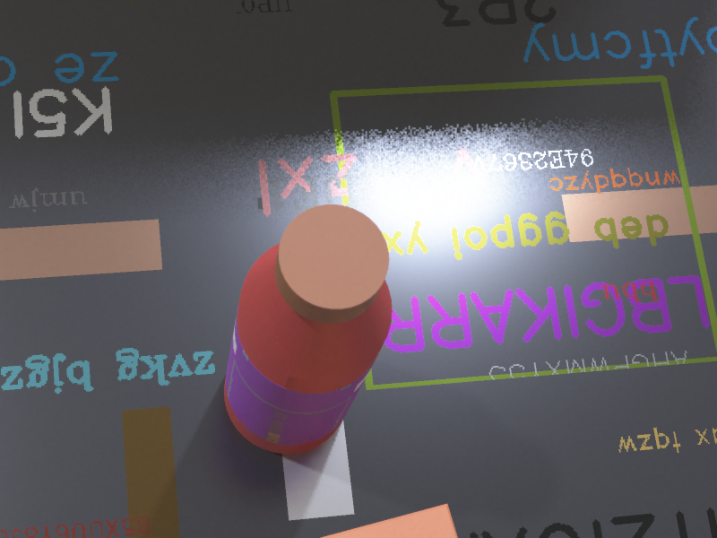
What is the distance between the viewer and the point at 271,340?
1.322 ft

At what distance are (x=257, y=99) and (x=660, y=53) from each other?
17.0 centimetres

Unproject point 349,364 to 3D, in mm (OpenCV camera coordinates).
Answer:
(-3, 28, 408)

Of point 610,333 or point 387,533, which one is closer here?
point 387,533

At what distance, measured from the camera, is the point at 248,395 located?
456mm

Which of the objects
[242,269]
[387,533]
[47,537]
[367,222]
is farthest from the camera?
[242,269]

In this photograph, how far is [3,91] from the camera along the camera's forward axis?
0.537 meters

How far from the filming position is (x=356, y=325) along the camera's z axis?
0.395 metres

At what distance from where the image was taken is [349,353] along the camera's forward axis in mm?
404

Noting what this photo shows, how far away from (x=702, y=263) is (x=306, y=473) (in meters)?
0.179

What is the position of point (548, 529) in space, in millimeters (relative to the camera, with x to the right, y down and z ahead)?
(69, 94, 509)

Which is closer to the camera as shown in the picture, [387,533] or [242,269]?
[387,533]

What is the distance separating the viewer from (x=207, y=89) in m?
0.549

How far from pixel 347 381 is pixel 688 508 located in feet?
0.553

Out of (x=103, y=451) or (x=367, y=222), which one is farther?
(x=103, y=451)

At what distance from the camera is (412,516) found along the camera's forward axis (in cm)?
45.0

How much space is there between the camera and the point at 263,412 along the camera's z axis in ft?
1.505

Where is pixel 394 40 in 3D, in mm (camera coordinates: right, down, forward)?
(15, -92, 568)

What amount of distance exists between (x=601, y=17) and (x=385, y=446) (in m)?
0.206

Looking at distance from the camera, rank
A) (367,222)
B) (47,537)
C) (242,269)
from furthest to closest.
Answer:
(242,269) > (47,537) > (367,222)

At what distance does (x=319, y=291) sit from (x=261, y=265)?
1.63 inches

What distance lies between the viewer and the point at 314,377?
409 mm

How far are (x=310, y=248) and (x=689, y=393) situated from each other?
0.216m
